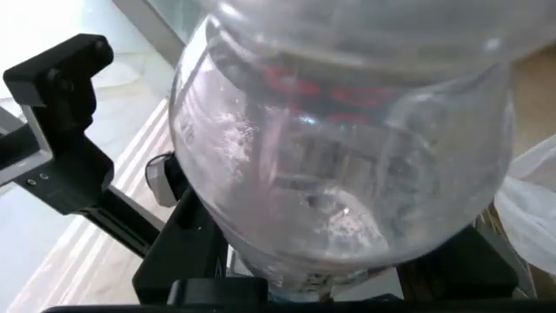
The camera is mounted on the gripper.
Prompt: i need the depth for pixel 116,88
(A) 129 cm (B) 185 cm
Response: A

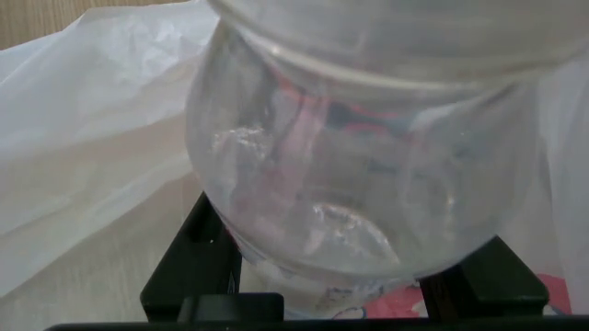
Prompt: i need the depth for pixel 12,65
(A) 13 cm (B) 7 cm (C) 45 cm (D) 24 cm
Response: D

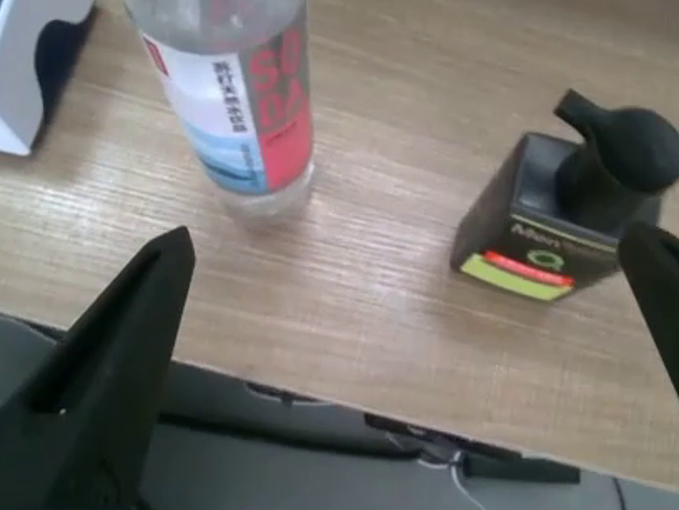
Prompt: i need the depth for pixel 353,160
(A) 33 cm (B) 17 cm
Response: A

